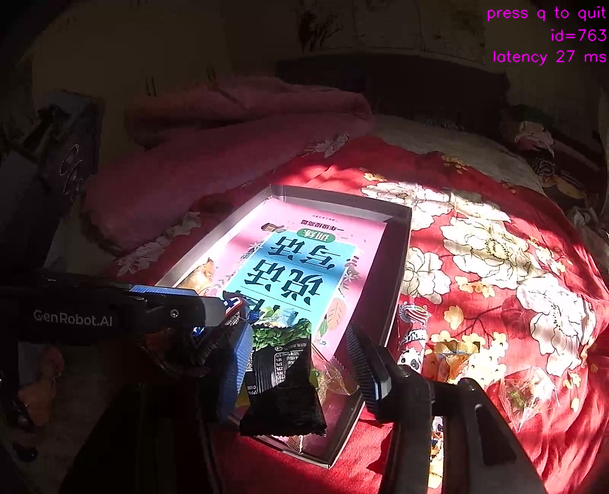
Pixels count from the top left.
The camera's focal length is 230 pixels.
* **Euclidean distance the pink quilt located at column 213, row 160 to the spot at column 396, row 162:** 406mm
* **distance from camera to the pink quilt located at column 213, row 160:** 396mm
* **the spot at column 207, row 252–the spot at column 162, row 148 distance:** 365mm
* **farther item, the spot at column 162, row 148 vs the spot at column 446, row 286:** The spot at column 162, row 148
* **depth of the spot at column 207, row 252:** 271mm
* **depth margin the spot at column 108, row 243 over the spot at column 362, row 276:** 77mm
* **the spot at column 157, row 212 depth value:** 341mm
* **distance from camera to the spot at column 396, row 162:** 481mm
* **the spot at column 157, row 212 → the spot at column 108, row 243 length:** 115mm
